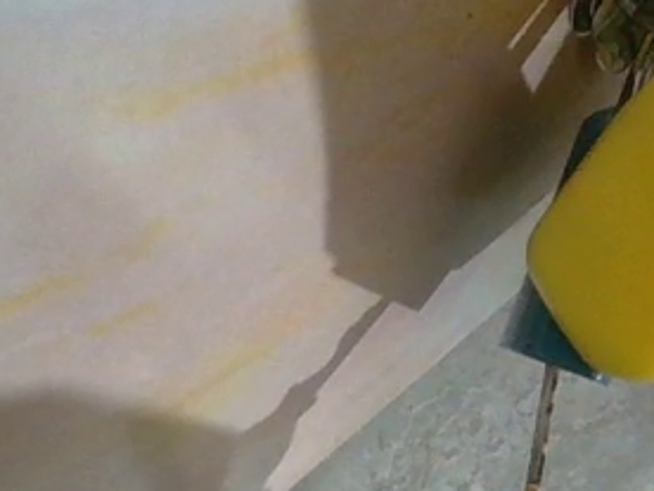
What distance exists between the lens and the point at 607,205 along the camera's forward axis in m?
0.071

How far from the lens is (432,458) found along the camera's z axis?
0.694 feet

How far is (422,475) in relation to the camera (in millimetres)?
209

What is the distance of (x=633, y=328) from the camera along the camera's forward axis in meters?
0.073
